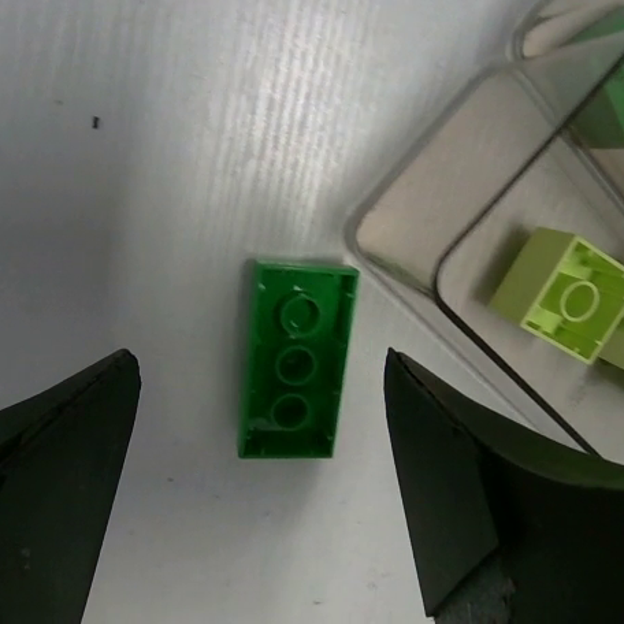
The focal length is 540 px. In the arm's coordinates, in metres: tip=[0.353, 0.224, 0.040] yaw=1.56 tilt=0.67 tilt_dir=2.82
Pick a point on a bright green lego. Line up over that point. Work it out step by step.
Bright green lego: at (565, 292)
Going straight down, the gripper lands at: (248, 343)
Offset right in the picture ≈ 0.096 m
Offset up in the picture ≈ 0.016 m
Picture right, in the arm's axes = (cos(yaw), sin(yaw)) = (cos(1.56), sin(1.56)) = (0.011, 1.000)
Picture up, in the arm's axes = (-sin(yaw), cos(yaw)) = (-1.000, 0.011)
Move = offset right × picture right + offset up × picture up = 0.096 × (0.011, 1.000) + 0.016 × (-1.000, 0.011) = (-0.015, 0.096) m
Goal = tip + move = (0.353, 0.224) + (-0.015, 0.096) = (0.338, 0.320) m
Length of the move = √((-0.015)² + 0.096²) = 0.097 m
Already lined up (within 0.02 m)? 0.097 ≥ 0.02, so no
